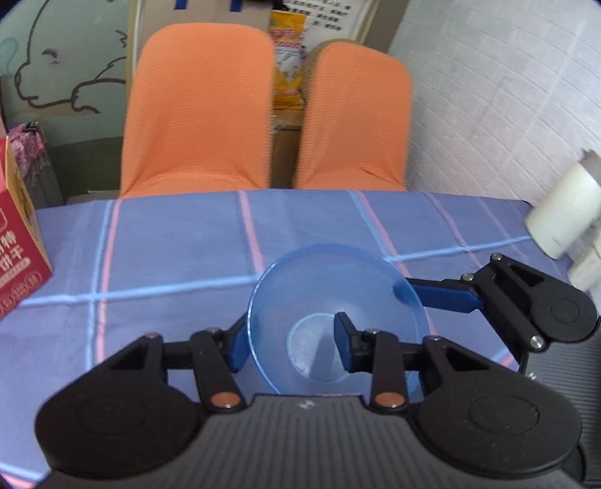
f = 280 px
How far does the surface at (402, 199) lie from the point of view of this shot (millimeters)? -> Estimated at 393 mm.
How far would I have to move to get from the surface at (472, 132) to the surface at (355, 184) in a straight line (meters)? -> Around 0.426 m, point to point.
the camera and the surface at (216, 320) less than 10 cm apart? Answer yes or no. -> No.
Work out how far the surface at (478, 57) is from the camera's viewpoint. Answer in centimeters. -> Maybe 61.1 cm.
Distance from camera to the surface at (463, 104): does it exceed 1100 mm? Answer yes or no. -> No.
